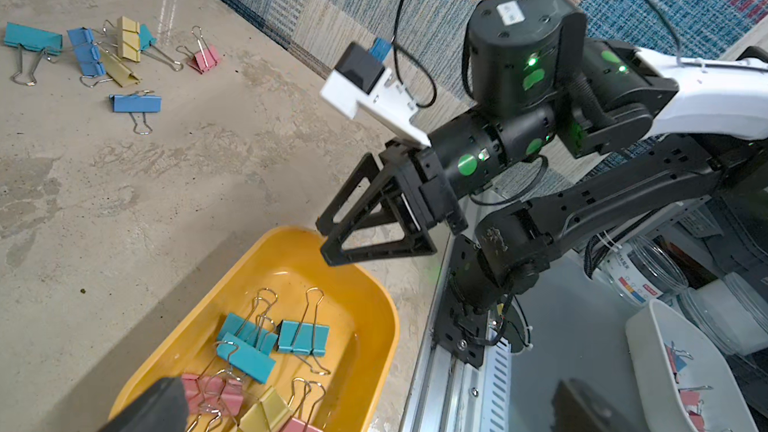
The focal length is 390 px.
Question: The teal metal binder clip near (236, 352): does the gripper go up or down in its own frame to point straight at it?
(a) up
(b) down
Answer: (b)

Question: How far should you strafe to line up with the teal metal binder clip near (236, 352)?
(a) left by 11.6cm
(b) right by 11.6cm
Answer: (a)

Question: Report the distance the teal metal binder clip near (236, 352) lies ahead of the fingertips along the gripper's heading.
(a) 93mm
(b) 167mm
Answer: (b)

